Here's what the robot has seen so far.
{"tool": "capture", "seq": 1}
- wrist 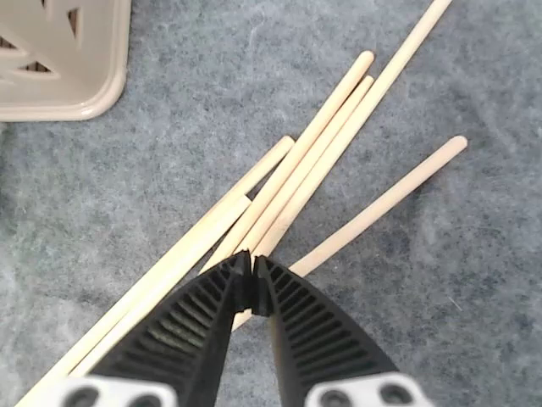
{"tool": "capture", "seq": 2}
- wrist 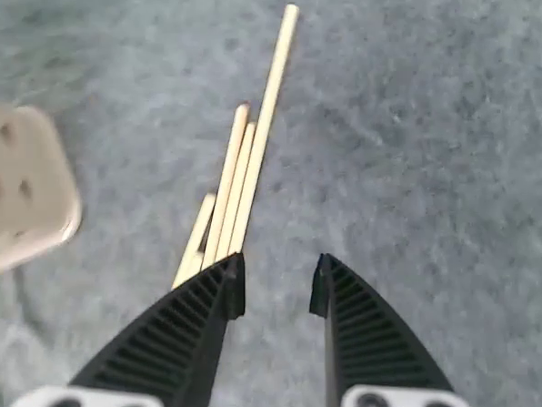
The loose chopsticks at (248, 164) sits 7.4 inches from the camera.
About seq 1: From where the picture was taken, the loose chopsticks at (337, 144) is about 5.5 inches away.
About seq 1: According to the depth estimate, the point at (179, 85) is 6.0 inches from the camera.
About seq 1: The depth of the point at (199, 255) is 5.4 inches.
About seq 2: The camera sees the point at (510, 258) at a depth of 6.7 inches.
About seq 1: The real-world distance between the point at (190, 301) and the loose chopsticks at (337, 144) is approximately 3.0 inches.
